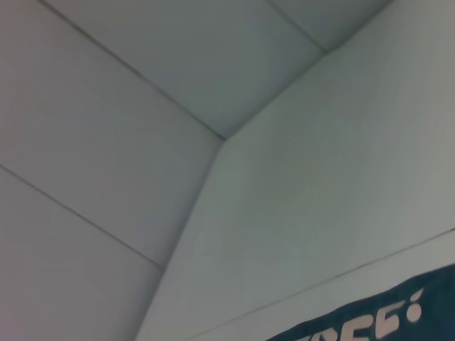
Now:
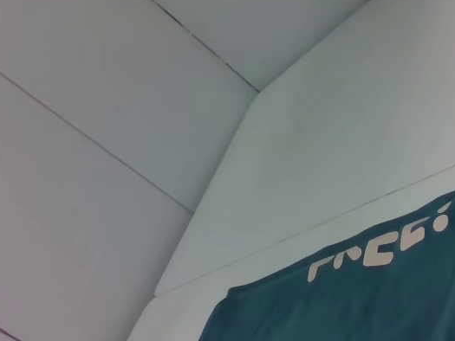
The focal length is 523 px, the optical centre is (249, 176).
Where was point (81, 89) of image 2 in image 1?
[42, 150]
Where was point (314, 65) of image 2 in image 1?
[278, 116]
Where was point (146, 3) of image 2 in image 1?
[106, 58]
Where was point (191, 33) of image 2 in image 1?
[153, 85]
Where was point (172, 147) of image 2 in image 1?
[139, 202]
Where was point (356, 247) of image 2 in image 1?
[332, 329]
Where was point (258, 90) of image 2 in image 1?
[224, 138]
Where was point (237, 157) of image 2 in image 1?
[206, 210]
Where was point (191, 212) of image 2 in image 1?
[162, 268]
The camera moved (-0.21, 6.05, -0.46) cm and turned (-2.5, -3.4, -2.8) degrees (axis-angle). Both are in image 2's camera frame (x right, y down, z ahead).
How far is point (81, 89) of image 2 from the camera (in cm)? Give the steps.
Match in image 1: (42, 150)
Lens distortion: small
With the camera's turn undone = (42, 150) rotated by (2.5, 3.4, 2.8) degrees = (78, 119)
Parallax in y = 119 - 89 = 30 px
Pixels from centre = 119 - 176 = -57 px
Depth = (focal length * move down - pixels from centre * move ahead) / parallax = (523 * 6.05 - (-57) * (-0.46)) / 30 = (3164.15 - 26.22) / 30 = 3137.93 / 30 = 104.6 cm
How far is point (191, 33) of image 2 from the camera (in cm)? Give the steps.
Match in image 1: (153, 85)
Lens distortion: small
With the camera's turn undone = (153, 85) rotated by (2.5, 3.4, 2.8) degrees = (189, 58)
Parallax in y = 58 - 33 = 25 px
Pixels from centre = 58 - 176 = -118 px
Depth = (focal length * move down - pixels from centre * move ahead) / parallax = (523 * 6.05 - (-118) * (-0.46)) / 25 = (3164.15 - 54.28) / 25 = 3109.87 / 25 = 124.4 cm
